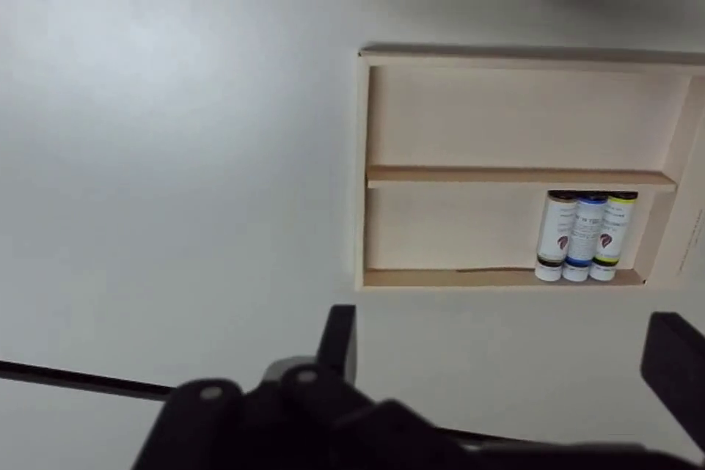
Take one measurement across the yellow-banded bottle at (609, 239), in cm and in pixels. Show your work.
Actual span ≈ 7.8 cm
Edges: (599, 280), (623, 192)
Apparent span = √((623 - 599)² + (280 - 192)²) = 91 px
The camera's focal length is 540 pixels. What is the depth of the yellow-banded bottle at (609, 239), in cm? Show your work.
Distance = focal length · actual span / apparent span = 540 · 7.8 / 91 = 46.3 cm
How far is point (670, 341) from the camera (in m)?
0.145
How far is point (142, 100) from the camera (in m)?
0.364
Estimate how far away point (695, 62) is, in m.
0.396
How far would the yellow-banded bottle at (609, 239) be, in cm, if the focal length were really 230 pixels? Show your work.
Distance = focal length · actual span / apparent span = 230 · 7.8 / 91 = 19.7 cm
